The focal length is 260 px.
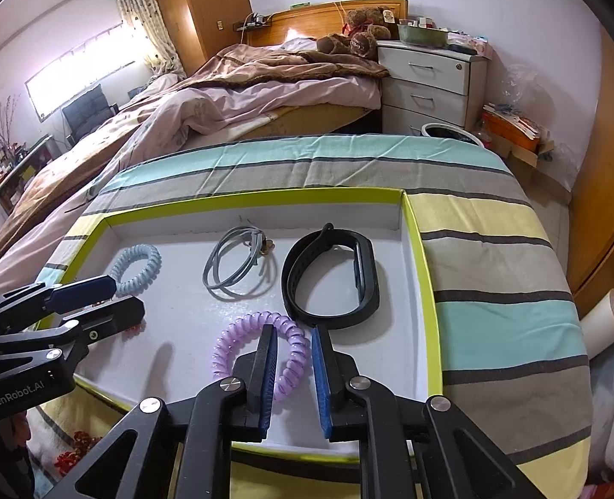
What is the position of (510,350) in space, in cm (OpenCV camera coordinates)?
(11.9, 5.5, 11.0)

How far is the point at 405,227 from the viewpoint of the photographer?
158 mm

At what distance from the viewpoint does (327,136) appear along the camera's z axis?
0.287m

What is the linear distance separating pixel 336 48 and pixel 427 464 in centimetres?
134.3

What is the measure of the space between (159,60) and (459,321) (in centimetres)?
298.0

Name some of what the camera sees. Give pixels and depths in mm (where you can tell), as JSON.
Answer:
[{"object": "purple coil band", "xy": [298, 351]}, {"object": "tray", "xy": [422, 280], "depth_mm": 121}]

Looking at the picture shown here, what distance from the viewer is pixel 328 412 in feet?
0.219

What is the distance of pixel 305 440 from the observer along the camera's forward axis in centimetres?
10.0

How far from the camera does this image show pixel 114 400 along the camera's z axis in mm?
89

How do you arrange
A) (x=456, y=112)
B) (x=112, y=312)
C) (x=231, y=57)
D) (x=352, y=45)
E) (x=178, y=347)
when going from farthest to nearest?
(x=231, y=57) → (x=352, y=45) → (x=456, y=112) → (x=178, y=347) → (x=112, y=312)

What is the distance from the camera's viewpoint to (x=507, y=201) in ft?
0.623

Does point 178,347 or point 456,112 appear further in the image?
point 456,112

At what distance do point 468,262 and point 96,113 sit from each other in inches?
110.39

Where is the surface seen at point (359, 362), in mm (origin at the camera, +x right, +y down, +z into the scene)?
(28, 57, 124)

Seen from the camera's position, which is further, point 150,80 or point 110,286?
point 150,80

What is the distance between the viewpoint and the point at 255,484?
8.7cm

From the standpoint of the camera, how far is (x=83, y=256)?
185 millimetres

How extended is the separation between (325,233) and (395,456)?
13.1cm
